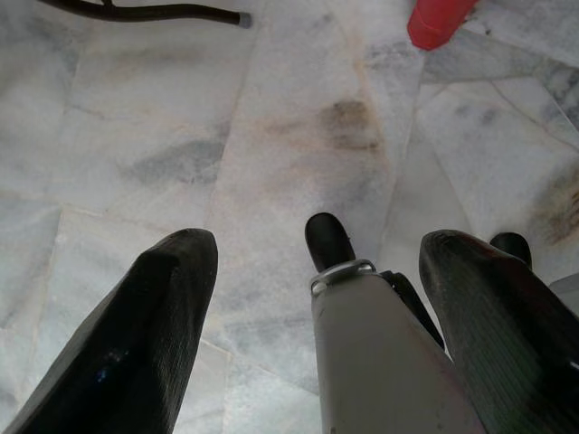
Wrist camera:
Could you tell me how far apart point (21, 250) and the floor at pixel (270, 136) really are? Answer in metres. Answer: about 0.519 m
Tell me how far into the scene the floor at pixel (270, 136) sits, measured from the camera. Answer in metres. Answer: about 0.665 m
Please report the distance between the lens and point (194, 59). Answer in metres. Answer: about 0.687 m
Depth reading at point (250, 99)? Answer in metres. Answer: about 0.673 m
depth of point (465, 208)
Answer in metres. Answer: about 0.642 m
What's the camera depth reading for point (21, 250)? Answer in metres. Answer: about 0.686 m
How far away from the viewer does point (247, 212) sit? Answer in metres. Answer: about 0.656 m
